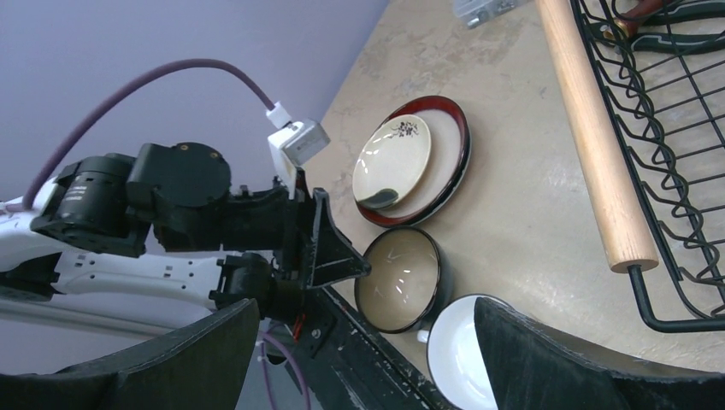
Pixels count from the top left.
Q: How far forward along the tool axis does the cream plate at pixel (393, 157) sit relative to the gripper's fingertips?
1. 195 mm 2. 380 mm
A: 2
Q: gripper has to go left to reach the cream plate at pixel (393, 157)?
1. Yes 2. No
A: 2
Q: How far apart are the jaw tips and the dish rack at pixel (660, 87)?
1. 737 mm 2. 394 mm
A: 2
